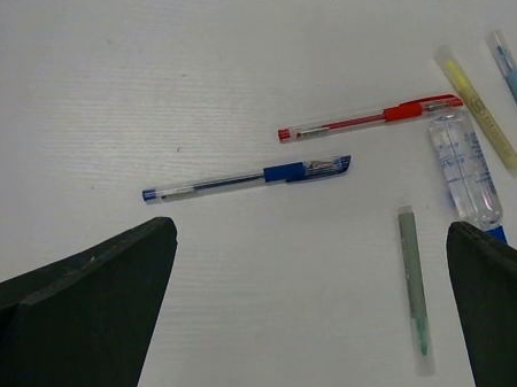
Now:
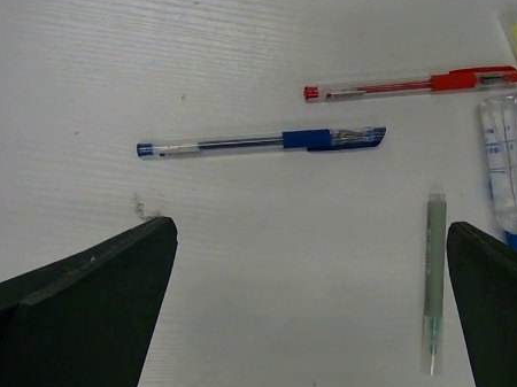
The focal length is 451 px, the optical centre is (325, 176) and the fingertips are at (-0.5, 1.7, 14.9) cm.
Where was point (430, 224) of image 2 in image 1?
[402, 234]
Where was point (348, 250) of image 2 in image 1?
[332, 265]
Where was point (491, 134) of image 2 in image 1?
[441, 150]
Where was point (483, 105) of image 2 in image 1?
[431, 128]
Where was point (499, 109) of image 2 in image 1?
[445, 129]
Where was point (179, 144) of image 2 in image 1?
[178, 186]
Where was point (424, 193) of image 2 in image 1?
[393, 208]
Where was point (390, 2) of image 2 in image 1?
[341, 56]
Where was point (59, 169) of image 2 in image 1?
[79, 219]
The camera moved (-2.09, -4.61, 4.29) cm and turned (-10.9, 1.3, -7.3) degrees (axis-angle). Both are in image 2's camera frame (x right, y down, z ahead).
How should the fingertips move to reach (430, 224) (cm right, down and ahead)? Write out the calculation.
Same point in image 1: (402, 234)
Lens distortion: small
Corrected for the turn = (402, 234) rotated by (10.9, -1.3, 7.3) degrees = (388, 157)
Disparity in y = 157 - 224 = -67 px
Pixels from centre = 157 - 176 = -19 px
Depth = (focal length * move down - pixels from centre * move ahead) / disparity = (451 * (-4.61) - (-19) * 4.29) / (-67) = (-2079.11 - (-81.51)) / (-67) = -1997.6 / (-67) = 29.8 cm
Right of the camera = (x - centre x) * depth / focal length = (430 - 325) * 29.8 / 451 = 6.9 cm
Down from the camera = (y - centre y) * depth / focal length = (224 - 176) * 29.8 / 451 = 3.2 cm
Offset = (right, down, depth) - fingertips = (6.9, 3.2, 29.8) - (-0.5, 1.7, 14.9) = (7.4, 1.5, 14.9) cm
Between the fingers? no
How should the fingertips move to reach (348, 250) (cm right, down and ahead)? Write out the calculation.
Same point in image 1: (332, 265)
Lens distortion: small
Corrected for the turn = (332, 265) rotated by (10.9, -1.3, 7.3) degrees = (316, 178)
Disparity in y = 178 - 250 = -72 px
Pixels from centre = 178 - 176 = 2 px
Depth = (focal length * move down - pixels from centre * move ahead) / disparity = (451 * (-4.61) - 2 * 4.29) / (-72) = (-2079.11 - 8.58) / (-72) = -2087.69 / (-72) = 29.0 cm
Right of the camera = (x - centre x) * depth / focal length = (348 - 325) * 29.0 / 451 = 1.5 cm
Down from the camera = (y - centre y) * depth / focal length = (250 - 176) * 29.0 / 451 = 4.8 cm
Offset = (right, down, depth) - fingertips = (1.5, 4.8, 29.0) - (-0.5, 1.7, 14.9) = (2.0, 3.1, 14.1) cm
Between the fingers? no
